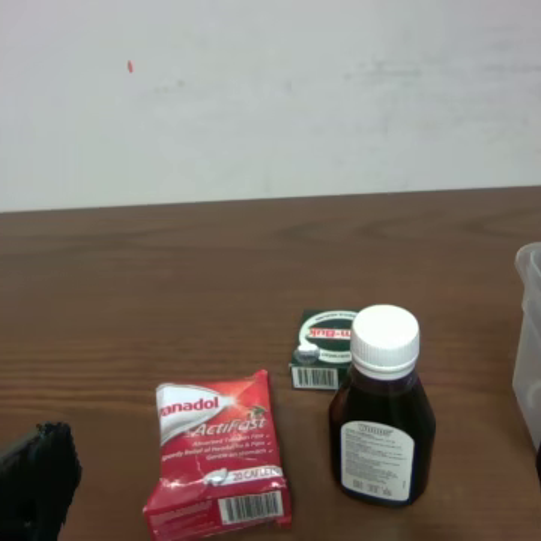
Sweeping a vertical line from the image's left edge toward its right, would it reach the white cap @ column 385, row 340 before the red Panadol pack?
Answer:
no
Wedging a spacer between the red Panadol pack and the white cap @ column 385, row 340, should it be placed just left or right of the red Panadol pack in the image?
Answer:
right
